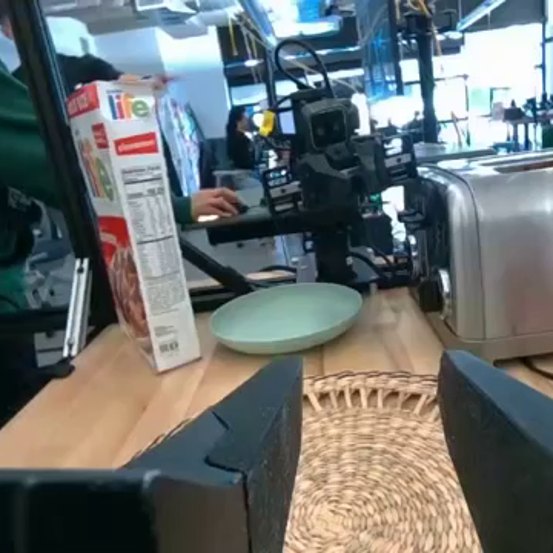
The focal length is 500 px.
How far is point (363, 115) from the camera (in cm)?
60.9
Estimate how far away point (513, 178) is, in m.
0.466
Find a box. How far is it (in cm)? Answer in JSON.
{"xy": [109, 106], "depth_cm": 49.9}
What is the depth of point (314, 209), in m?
0.561
